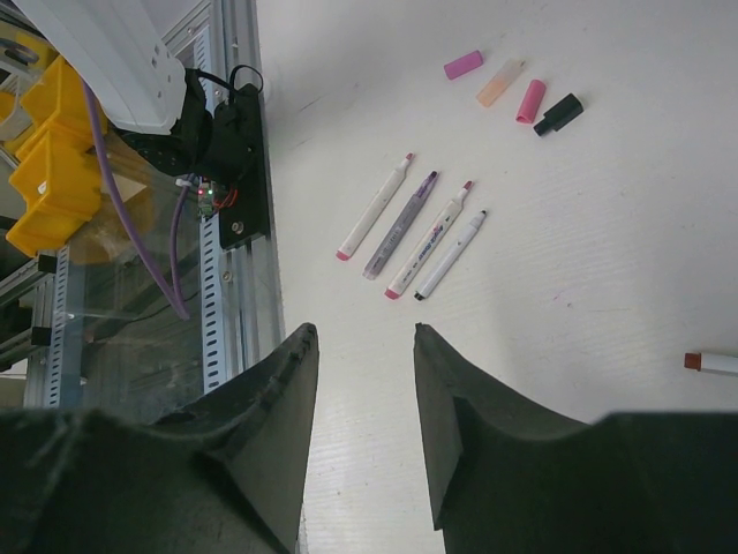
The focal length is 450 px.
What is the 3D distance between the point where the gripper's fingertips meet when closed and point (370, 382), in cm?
23.0

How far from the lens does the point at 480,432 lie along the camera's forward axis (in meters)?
0.064

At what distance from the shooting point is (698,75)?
0.282 m

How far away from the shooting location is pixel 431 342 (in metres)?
0.123

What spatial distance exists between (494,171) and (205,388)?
365mm

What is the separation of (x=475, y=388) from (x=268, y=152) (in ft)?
1.518

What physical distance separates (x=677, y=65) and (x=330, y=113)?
29.5 cm

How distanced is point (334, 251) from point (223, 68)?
0.339 m

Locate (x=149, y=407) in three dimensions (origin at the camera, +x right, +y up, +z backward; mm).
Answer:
(-268, -155, -540)

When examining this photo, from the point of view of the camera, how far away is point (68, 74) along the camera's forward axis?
69.2 centimetres

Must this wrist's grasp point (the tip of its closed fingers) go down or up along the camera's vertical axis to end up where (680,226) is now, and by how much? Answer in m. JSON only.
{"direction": "up", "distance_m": 0.050}

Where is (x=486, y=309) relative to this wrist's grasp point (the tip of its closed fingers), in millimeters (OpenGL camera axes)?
(86, -4, -179)

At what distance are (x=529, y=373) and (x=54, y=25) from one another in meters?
0.381

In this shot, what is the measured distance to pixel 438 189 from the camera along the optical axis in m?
0.370

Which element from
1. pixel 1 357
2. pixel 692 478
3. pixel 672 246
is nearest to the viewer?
pixel 692 478

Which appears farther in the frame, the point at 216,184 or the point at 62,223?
the point at 62,223

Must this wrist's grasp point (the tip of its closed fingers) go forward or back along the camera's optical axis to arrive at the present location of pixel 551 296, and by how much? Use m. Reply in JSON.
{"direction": "forward", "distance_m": 0.156}

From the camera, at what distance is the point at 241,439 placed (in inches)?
2.37

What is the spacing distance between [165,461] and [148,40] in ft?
1.240

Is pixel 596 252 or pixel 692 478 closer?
pixel 692 478

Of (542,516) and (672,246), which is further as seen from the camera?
(672,246)

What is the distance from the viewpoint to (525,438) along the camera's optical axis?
0.045 m

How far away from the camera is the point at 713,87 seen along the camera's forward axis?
27.6 cm

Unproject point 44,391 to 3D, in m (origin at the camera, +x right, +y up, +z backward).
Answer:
(-0.502, -0.171, -0.683)

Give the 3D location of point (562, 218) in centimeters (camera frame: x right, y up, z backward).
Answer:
(13.3, 4.3, -31.1)

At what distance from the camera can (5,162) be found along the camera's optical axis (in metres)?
2.281

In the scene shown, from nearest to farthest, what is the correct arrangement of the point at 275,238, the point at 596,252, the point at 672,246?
the point at 672,246, the point at 596,252, the point at 275,238
